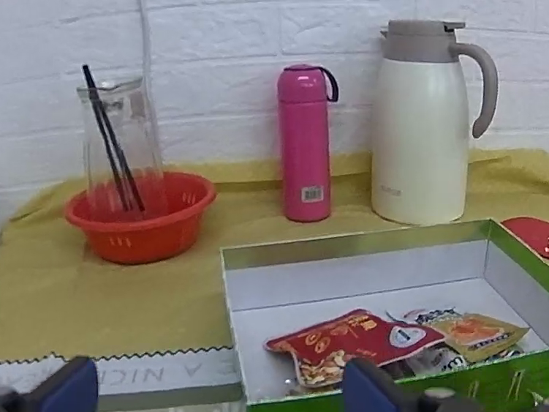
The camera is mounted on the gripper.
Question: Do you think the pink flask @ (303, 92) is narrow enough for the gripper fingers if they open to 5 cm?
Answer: No

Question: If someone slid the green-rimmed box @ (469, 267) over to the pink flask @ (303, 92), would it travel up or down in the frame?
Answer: Up

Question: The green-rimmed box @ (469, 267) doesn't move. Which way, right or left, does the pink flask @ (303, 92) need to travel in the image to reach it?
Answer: Right

